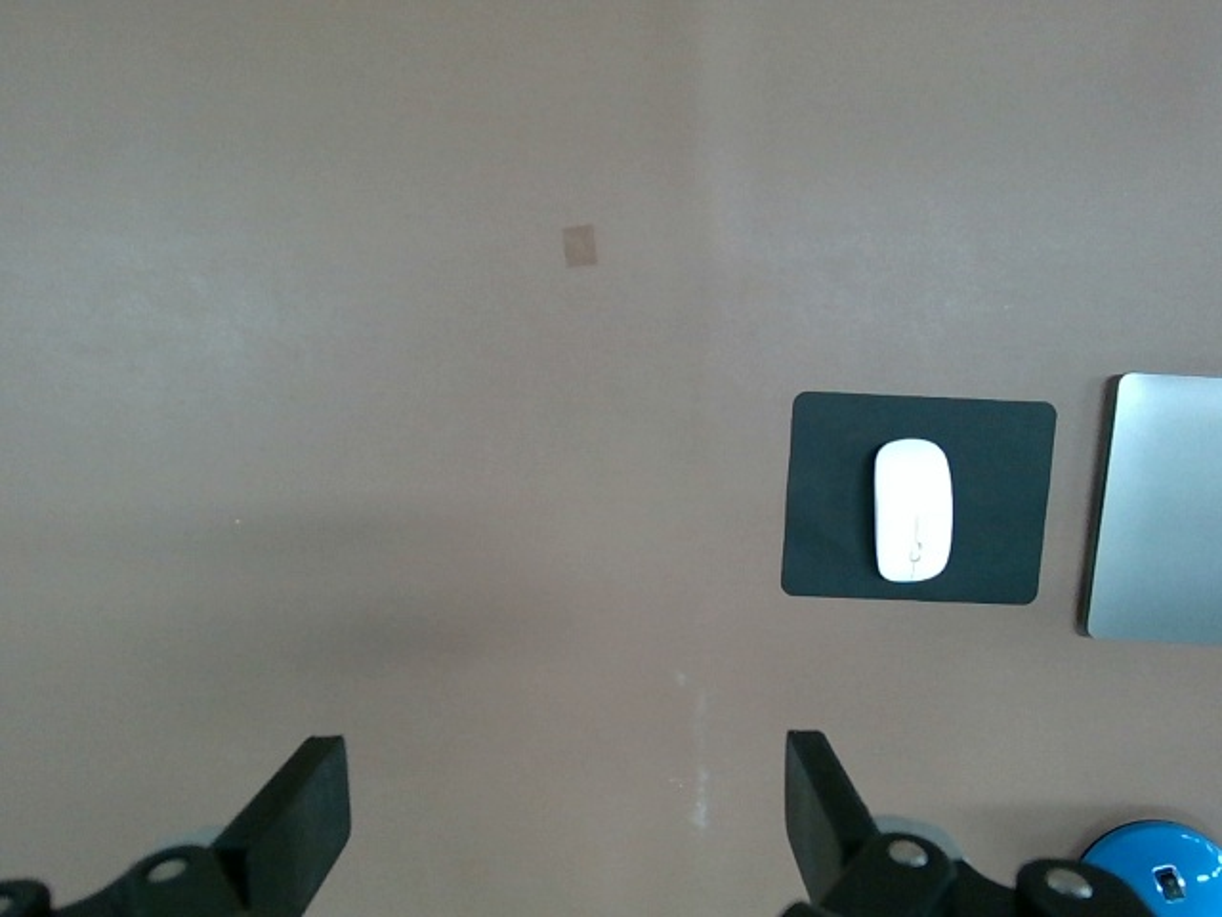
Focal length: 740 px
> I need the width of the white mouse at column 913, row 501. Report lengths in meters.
Approx. 0.059 meters
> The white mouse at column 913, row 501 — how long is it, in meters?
Approx. 0.109 meters
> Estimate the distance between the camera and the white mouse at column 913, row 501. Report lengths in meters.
Approx. 0.559 meters
